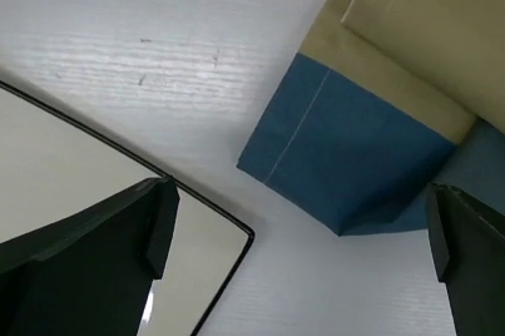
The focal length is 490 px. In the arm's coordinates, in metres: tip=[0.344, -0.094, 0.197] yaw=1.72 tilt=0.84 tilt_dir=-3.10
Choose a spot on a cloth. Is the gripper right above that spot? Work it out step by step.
Cloth: pixel (491, 52)
Where the gripper would land: (277, 149)
Error right in the image ≈ 0.134 m
Error up in the image ≈ 0.064 m
Image right, in the arm's axes = (cos(yaw), sin(yaw)) = (cos(1.72), sin(1.72)) = (-0.149, 0.989)
Image up, in the arm's axes = (-sin(yaw), cos(yaw)) = (-0.989, -0.149)
Move = error right × image right + error up × image up = 0.134 × (-0.149, 0.989) + 0.064 × (-0.989, -0.149) = (-0.083, 0.123) m
Target = tip + move = (0.344, -0.094) + (-0.083, 0.123) = (0.261, 0.029) m
Length of the move = √((-0.083)² + 0.123²) = 0.148 m
Lined up (within 0.02 m)? 0.148 ≥ 0.02, so no
